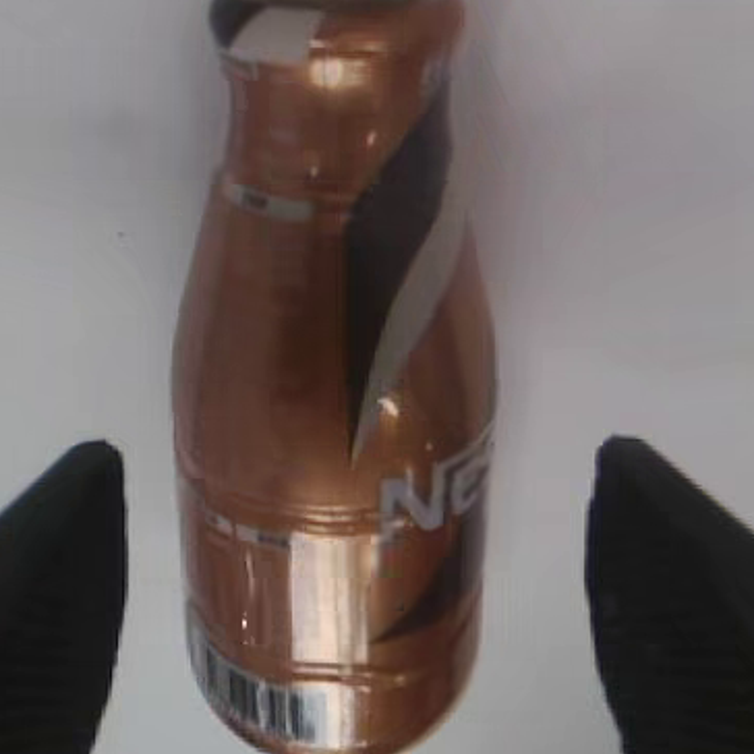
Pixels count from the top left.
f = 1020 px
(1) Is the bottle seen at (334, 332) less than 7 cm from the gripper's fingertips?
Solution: yes
